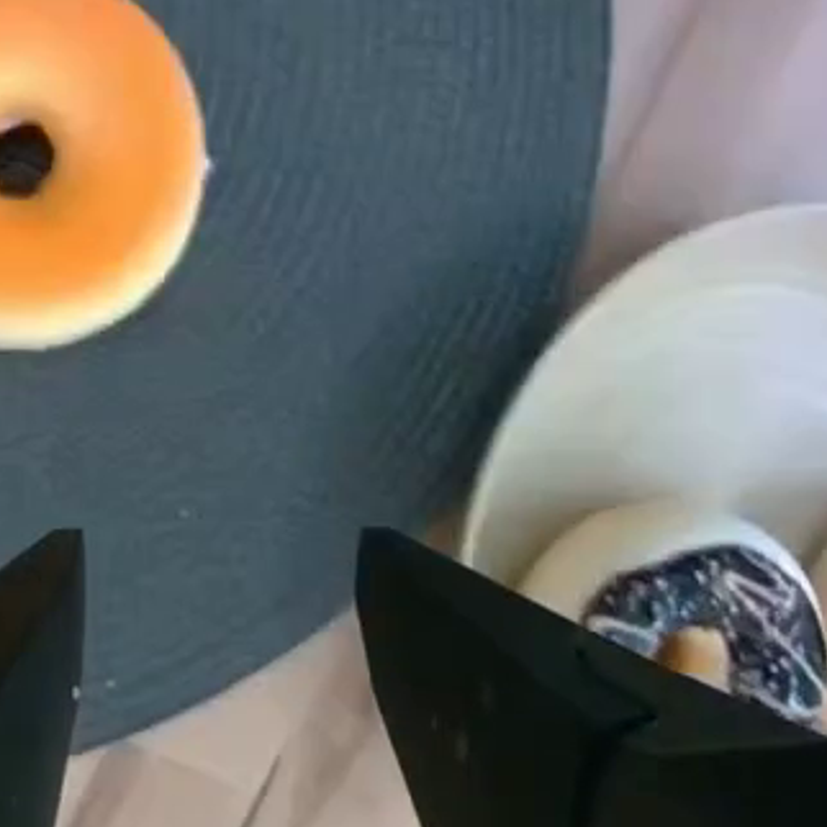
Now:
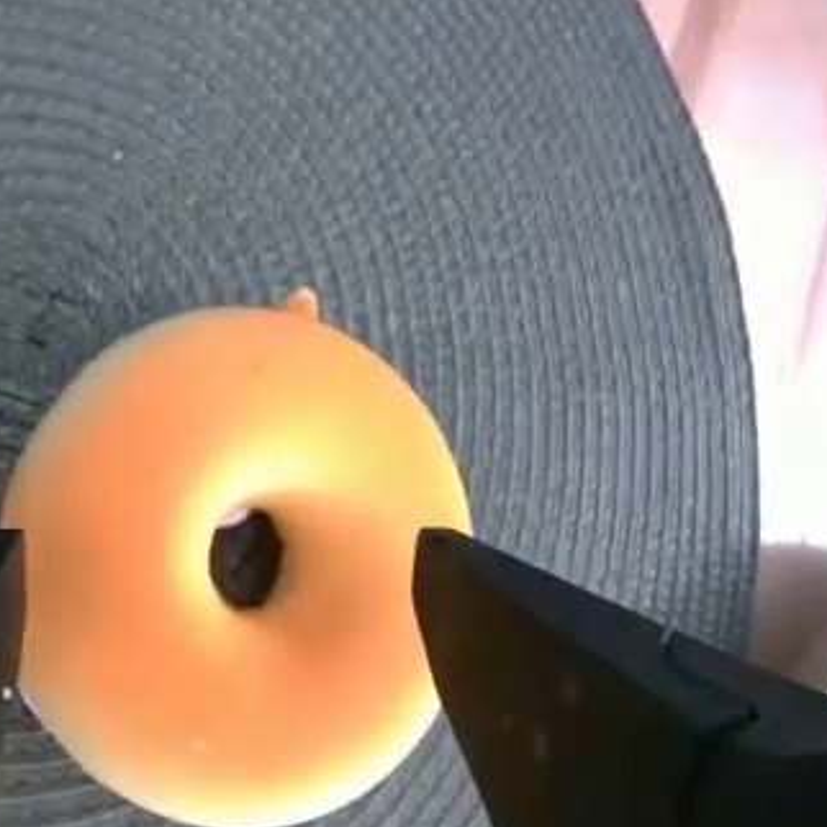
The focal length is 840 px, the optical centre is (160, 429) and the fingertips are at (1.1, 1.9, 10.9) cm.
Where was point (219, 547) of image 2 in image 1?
out of view
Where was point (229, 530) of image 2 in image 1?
[1, 136]
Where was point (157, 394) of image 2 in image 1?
out of view
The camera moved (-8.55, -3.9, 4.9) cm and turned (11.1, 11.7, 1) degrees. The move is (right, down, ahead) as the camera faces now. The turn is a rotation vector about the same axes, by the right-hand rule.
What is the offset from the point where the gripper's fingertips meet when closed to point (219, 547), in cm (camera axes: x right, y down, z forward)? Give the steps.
In image 1: out of view, so can't triangulate
Depth ≈ 12.8 cm
Right of the camera = (x − centre x) × depth / focal length = (219 − 160) × 12.8 / 840 = 0.9 cm
Down from the camera = (y − centre y) × depth / focal length = (547 − 429) × 12.8 / 840 = 1.8 cm
Offset = (right, down, depth) − fingertips = (0.9, 1.8, 12.8) − (1.1, 1.9, 10.9) = (-0.2, -0.1, 1.9) cm
Between the fingers? no
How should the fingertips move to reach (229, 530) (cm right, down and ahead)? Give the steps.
In image 1: (1, 136)
Lens distortion: small
Corrected for the turn = (1, 136) rotated by (-11.1, -11.7, -1) degrees = (-178, 302)
Parallax in x = -178 − 229 = -407 px
Pixels from centre = -178 − 160 = -338 px
Depth = (focal length × move right − pixels from centre × move ahead) / parallax = (840 × (-8.55) − (-338) × 4.9) / (-407) = (-7182 − (-1656.2)) / (-407) = -5525.8 / (-407) = 13.6 cm
Right of the camera = (x − centre x) × depth / focal length = (229 − 160) × 13.6 / 840 = 1.1 cm
Down from the camera = (y − centre y) × depth / focal length = (530 − 429) × 13.6 / 840 = 1.6 cm
Offset = (right, down, depth) − fingertips = (1.1, 1.6, 13.6) − (1.1, 1.9, 10.9) = (0.0, -0.3, 2.7) cm
Between the fingers? no
